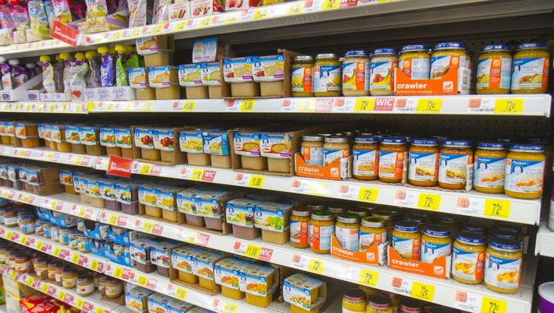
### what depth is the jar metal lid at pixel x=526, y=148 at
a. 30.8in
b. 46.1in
a

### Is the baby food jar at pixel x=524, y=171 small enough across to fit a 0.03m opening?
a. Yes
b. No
b

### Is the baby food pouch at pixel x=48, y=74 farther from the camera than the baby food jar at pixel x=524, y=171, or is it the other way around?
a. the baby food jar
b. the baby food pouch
b

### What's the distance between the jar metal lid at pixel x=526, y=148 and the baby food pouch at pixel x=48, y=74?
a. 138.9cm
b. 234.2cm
a

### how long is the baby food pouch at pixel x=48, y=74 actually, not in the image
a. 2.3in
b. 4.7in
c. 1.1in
b

